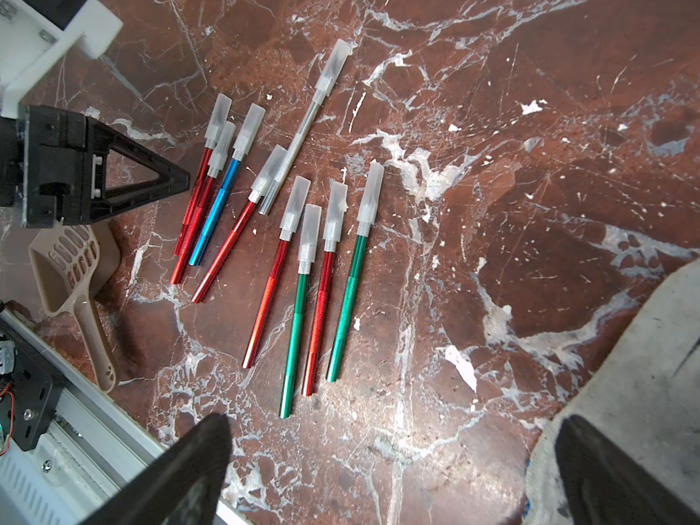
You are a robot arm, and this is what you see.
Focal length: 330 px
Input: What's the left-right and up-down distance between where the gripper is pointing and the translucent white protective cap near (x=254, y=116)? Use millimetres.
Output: Left 119 millimetres / up 46 millimetres.
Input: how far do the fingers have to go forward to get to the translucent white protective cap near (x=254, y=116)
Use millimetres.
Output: 237 millimetres.
